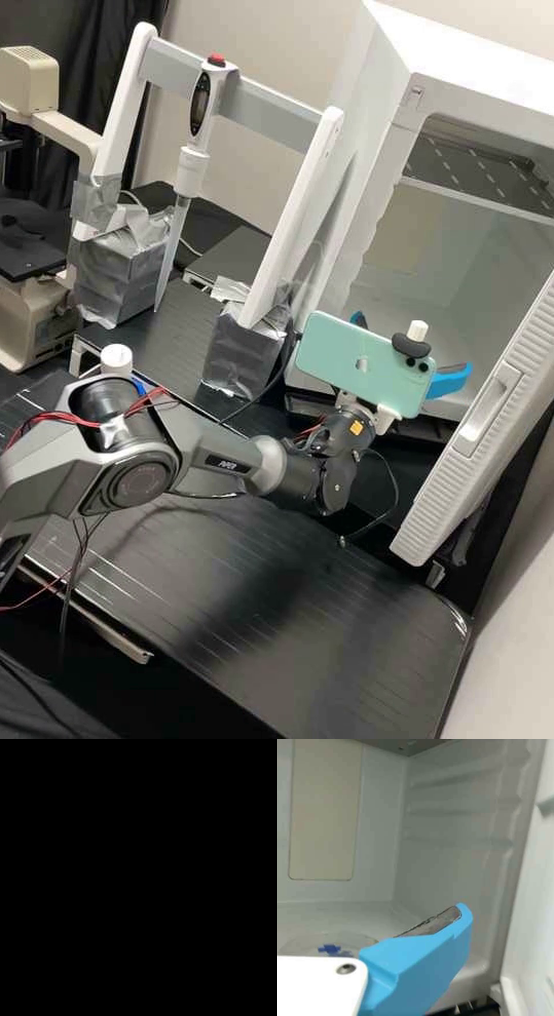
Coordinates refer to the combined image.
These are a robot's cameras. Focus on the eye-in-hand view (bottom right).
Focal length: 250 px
1. Check if pixel [462, 893] is closer to camera than pixel [304, 766].
Yes
2. Would you say pixel [363, 755] lies more than 20 cm from where the camera is?
Yes
3. Distance of pixel [378, 868] from the lens? Round it.
Roughly 48 cm from the viewpoint.
4. how far between pixel [378, 868] and pixel [363, 755]
Round it.
About 20 cm.
5. Judging by depth only, is pixel [365, 852] nearer to the viewer than pixel [551, 754]?
No
6. Can you tell how far pixel [397, 779] is from the camera? Round it.
About 47 cm.
7. In the actual world, pixel [551, 754] is how far from pixel [365, 852]? Round it.
It's about 34 cm.
